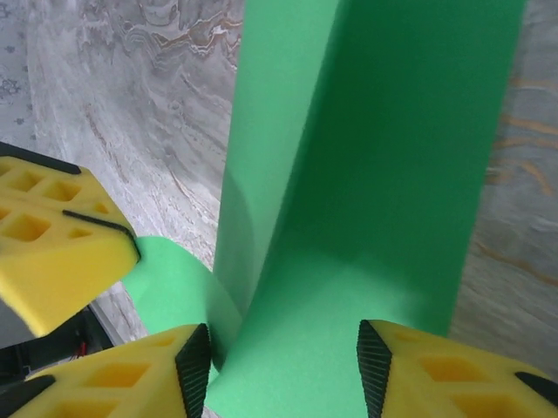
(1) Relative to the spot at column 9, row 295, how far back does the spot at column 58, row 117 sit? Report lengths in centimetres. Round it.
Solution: roughly 32 centimeters
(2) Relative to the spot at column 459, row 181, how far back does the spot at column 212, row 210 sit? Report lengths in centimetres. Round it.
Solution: roughly 9 centimeters
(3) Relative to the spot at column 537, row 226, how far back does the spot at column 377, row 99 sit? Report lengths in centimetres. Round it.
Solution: roughly 2 centimeters
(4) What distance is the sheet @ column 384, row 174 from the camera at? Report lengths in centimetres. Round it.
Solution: roughly 10 centimeters
